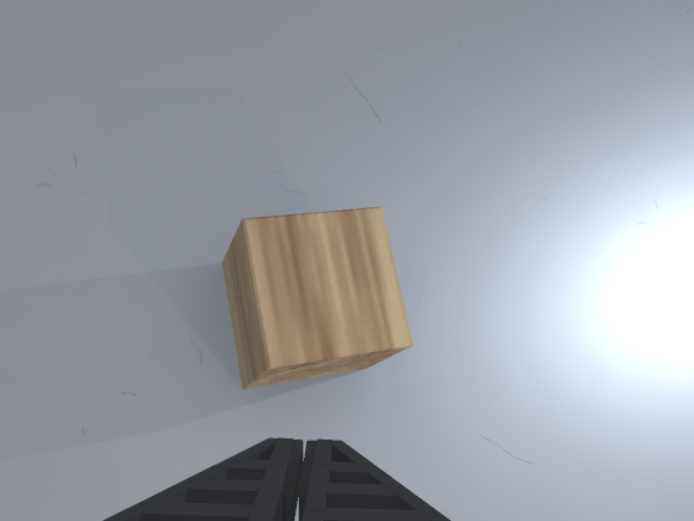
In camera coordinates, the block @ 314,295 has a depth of 24.1 cm.
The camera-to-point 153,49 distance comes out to 30.9 cm.
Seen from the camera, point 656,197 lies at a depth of 36.9 cm.
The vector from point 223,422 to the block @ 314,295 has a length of 6.8 cm.
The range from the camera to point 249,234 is 24.1 cm.
